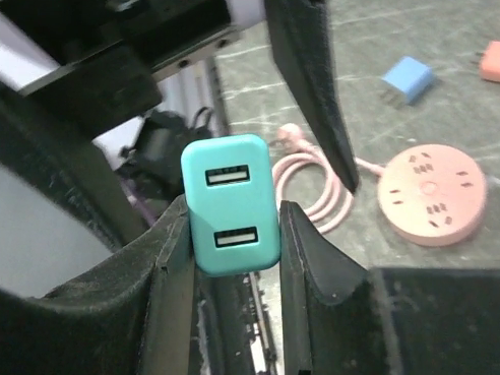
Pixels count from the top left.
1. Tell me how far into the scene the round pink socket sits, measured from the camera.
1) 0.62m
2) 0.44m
2)
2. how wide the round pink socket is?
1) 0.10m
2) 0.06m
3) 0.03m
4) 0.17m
1)
